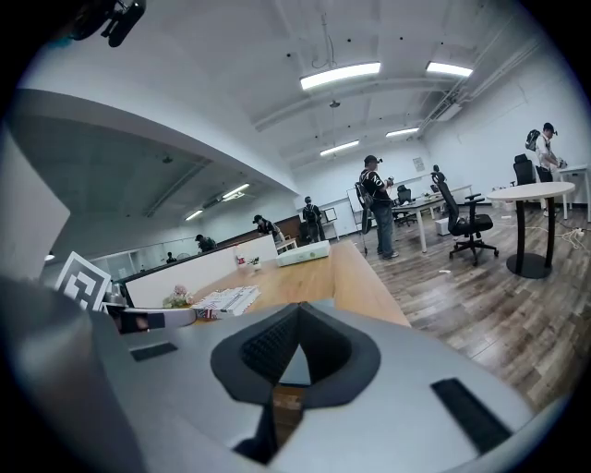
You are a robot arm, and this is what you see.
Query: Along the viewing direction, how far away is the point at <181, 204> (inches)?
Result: 167.5 in.
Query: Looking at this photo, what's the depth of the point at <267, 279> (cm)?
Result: 66.5 cm.
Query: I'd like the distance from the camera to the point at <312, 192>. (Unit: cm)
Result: 502.7 cm.
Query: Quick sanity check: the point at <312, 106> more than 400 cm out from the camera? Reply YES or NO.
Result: NO.
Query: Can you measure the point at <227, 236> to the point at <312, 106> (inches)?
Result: 200.1 in.
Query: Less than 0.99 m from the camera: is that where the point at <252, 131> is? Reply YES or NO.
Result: NO.
